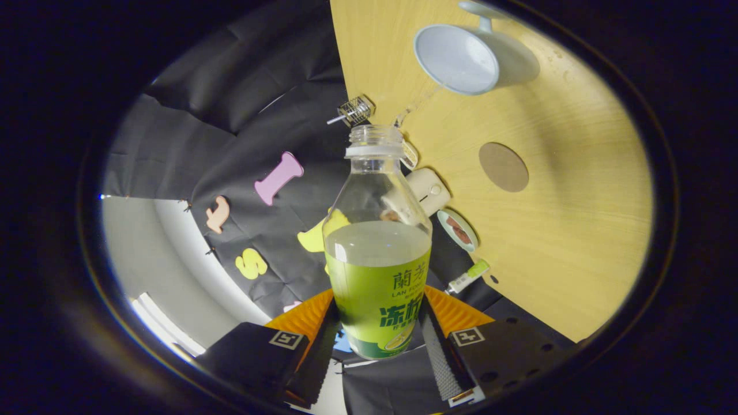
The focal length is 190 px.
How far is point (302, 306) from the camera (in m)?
0.10
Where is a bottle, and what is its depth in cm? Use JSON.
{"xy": [377, 228], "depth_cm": 8.8}
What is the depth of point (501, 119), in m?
0.19
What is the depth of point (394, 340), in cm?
10.4
